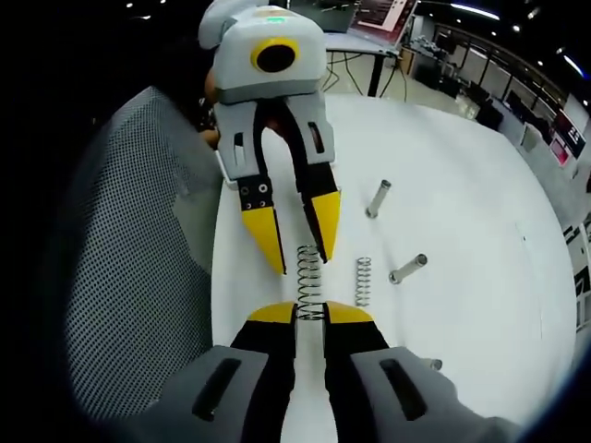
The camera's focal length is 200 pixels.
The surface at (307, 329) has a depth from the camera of seventeen centimetres.
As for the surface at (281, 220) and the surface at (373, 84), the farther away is the surface at (373, 84).
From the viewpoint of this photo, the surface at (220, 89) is ten centimetres away.
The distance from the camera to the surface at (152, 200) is seventeen centimetres.
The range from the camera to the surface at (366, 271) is twenty centimetres.
